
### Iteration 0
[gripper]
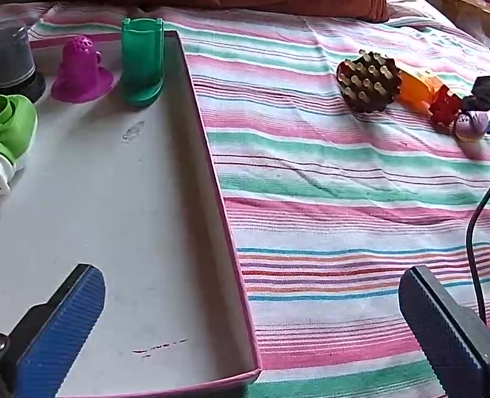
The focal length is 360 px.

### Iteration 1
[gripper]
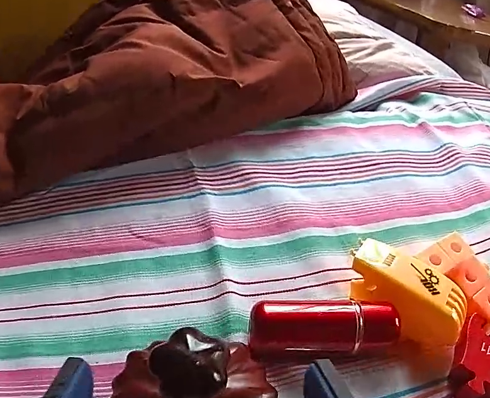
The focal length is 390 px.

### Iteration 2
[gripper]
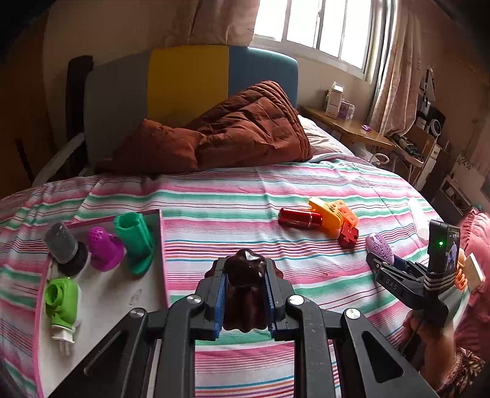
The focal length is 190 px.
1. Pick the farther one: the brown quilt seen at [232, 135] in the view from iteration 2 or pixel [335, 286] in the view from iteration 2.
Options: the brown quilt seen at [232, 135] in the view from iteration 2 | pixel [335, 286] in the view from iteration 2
the brown quilt seen at [232, 135] in the view from iteration 2
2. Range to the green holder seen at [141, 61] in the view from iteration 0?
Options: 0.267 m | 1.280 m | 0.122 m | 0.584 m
0.267 m
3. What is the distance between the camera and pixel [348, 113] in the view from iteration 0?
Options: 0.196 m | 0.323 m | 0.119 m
0.323 m
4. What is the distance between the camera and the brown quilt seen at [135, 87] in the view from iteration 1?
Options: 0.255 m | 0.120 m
0.255 m
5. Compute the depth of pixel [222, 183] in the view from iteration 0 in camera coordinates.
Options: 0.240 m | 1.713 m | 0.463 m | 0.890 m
0.240 m
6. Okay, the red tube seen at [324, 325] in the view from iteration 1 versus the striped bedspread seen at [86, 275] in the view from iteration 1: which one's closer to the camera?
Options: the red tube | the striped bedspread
the red tube
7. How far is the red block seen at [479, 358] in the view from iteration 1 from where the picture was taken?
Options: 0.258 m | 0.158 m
0.158 m
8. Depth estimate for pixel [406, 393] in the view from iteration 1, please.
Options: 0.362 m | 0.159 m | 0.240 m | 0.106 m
0.159 m
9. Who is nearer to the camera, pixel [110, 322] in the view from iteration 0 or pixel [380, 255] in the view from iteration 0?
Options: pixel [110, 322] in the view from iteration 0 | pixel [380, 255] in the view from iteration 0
pixel [110, 322] in the view from iteration 0
